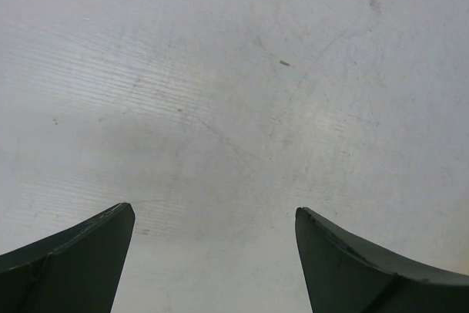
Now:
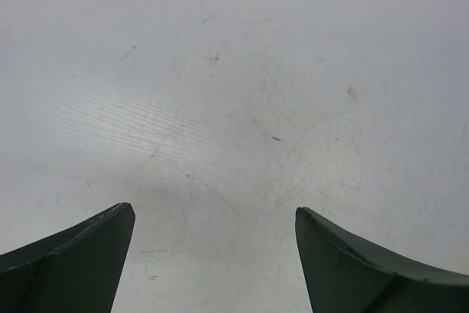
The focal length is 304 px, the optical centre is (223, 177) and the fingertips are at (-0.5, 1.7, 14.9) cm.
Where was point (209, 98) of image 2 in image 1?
[201, 10]
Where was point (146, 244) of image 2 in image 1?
[134, 193]
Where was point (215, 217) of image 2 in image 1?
[214, 160]
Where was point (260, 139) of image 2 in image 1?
[266, 63]
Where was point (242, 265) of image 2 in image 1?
[246, 214]
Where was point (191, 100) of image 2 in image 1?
[179, 12]
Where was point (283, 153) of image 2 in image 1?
[292, 82]
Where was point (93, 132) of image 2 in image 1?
[55, 55]
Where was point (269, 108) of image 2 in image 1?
[275, 24]
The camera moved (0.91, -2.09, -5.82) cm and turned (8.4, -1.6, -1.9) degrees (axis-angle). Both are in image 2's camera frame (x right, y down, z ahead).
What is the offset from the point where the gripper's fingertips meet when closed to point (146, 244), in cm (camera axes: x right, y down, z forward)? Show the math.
Match in image 1: (134, 193)
Lens distortion: small
Corrected for the turn = (134, 193) rotated by (-8.4, 1.6, 1.9) degrees = (140, 235)
Parallax in y = 235 - 244 = -9 px, too small to triangulate
Estimated depth ~ 36.3 cm
Right of the camera = (x - centre x) * depth / focal length = (146 - 223) * 36.3 / 304 = -9.2 cm
Down from the camera = (y - centre y) * depth / focal length = (244 - 177) * 36.3 / 304 = 8.0 cm
From the fingertips = (right, down, depth) - fingertips = (-9.2, 8.0, 36.3) - (-0.5, 1.7, 14.9) = (-8.7, 6.3, 21.4) cm
Between the fingers? no
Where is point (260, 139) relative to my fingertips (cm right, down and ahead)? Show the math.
Match in image 1: (266, 63)
Lens distortion: small
Corrected for the turn = (266, 63) rotated by (-8.4, 1.6, 1.9) degrees = (276, 113)
Parallax in y = 113 - 139 = -26 px
Pixels from centre = 113 - 177 = -64 px
Depth = (focal length * move down - pixels from centre * move ahead) / parallax = (304 * (-2.09) - (-64) * (-5.82)) / (-26) = (-635.36 - 372.48) / (-26) = -1007.84 / (-26) = 38.8 cm
Right of the camera = (x - centre x) * depth / focal length = (260 - 223) * 38.8 / 304 = 4.7 cm
Down from the camera = (y - centre y) * depth / focal length = (139 - 177) * 38.8 / 304 = -4.8 cm
From the fingertips = (right, down, depth) - fingertips = (4.7, -4.8, 38.8) - (-0.5, 1.7, 14.9) = (5.2, -6.5, 23.9) cm
Between the fingers? no
